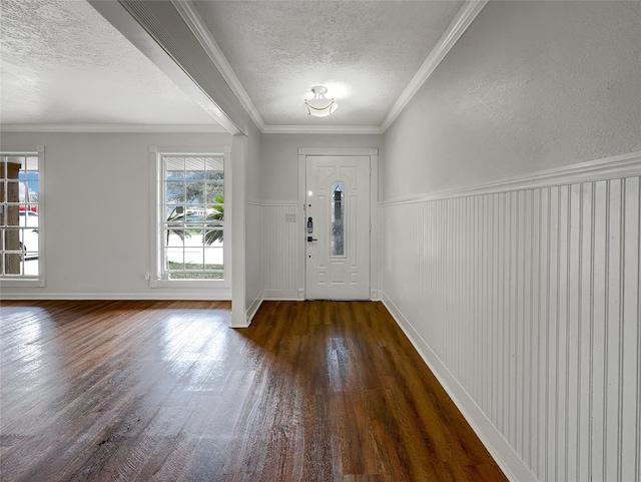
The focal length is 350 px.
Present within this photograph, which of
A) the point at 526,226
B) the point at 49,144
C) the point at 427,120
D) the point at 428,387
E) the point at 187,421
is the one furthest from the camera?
the point at 49,144

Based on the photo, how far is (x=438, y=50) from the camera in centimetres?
268

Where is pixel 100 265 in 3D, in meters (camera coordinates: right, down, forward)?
(-3.30, 0.36, 5.29)

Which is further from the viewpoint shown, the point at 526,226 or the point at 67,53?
the point at 67,53

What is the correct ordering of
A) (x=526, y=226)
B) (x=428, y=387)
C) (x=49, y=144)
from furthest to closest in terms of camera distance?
1. (x=49, y=144)
2. (x=428, y=387)
3. (x=526, y=226)

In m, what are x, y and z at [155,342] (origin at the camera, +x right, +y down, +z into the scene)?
(-1.66, 1.02, 3.55)

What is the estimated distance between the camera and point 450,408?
2.30 metres

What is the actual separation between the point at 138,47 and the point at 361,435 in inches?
97.6

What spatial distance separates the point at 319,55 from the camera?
2852 millimetres

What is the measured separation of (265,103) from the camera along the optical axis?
13.5ft

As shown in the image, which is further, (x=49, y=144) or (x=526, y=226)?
(x=49, y=144)

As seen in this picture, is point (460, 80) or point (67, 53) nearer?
point (460, 80)

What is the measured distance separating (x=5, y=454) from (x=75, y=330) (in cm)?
230

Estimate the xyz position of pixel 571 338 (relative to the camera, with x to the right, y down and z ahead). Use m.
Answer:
(0.91, 0.35, 1.28)

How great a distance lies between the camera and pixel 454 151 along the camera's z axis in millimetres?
2428

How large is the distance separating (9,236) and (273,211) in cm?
408

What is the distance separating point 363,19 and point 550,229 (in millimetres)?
1815

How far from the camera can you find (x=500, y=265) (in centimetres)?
180

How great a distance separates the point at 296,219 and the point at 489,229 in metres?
3.57

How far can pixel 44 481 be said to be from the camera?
167cm

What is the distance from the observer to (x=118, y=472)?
67.9 inches

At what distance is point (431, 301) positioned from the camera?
295 cm

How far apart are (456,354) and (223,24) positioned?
108 inches
